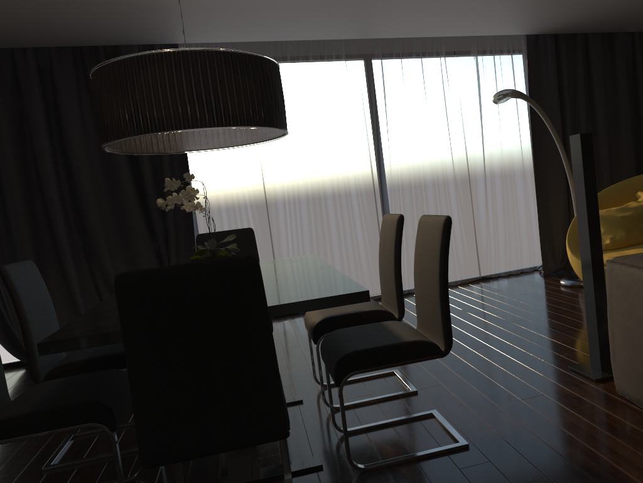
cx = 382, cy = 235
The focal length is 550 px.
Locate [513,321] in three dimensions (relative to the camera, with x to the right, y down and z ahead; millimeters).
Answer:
(1004, 651, 4232)

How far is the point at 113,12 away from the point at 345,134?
2.35 metres

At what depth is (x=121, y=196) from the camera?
467 cm

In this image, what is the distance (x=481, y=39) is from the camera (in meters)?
6.00

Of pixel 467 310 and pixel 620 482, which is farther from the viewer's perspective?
pixel 467 310

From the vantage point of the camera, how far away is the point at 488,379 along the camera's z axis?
3.05 metres

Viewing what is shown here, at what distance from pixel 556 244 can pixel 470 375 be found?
3197mm

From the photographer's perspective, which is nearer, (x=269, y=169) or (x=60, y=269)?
(x=60, y=269)

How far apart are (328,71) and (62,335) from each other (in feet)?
13.7

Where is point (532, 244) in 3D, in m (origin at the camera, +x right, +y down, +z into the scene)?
(1.71, 0.10, 6.31)

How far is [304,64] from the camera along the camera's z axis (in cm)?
534

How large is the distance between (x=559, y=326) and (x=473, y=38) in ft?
11.3

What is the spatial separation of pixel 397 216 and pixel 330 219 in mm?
2615

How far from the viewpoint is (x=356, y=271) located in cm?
558

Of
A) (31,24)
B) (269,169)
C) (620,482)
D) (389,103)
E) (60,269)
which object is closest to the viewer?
(620,482)

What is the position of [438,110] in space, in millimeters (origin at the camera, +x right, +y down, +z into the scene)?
(600, -1332, 5868)

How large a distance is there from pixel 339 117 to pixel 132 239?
7.34ft

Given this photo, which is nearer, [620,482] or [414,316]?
[620,482]

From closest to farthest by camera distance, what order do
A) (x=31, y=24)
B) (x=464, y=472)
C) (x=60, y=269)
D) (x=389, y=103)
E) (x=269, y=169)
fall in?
1. (x=464, y=472)
2. (x=31, y=24)
3. (x=60, y=269)
4. (x=269, y=169)
5. (x=389, y=103)

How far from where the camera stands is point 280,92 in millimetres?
2465

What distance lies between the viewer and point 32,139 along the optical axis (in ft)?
14.4

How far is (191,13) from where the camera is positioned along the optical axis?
12.8 ft

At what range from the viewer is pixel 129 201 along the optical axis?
4.70 meters
